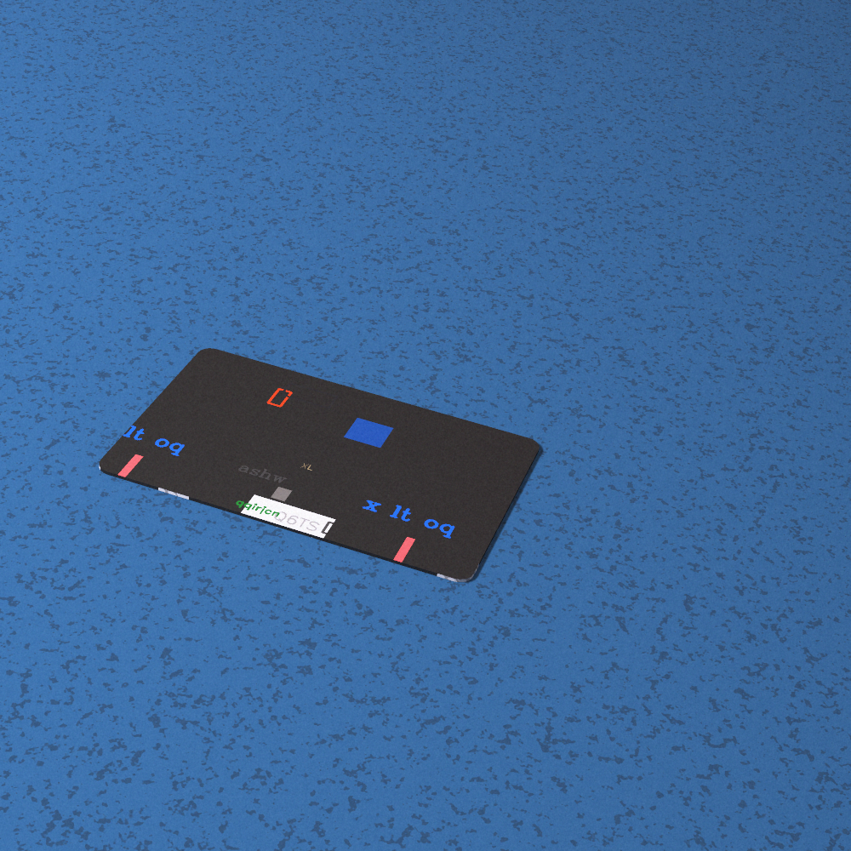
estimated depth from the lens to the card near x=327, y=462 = 36.1 centimetres
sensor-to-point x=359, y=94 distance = 52.0 centimetres
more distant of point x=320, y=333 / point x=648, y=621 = Point x=320, y=333
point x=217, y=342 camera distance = 39.7 centimetres
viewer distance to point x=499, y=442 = 37.3 centimetres
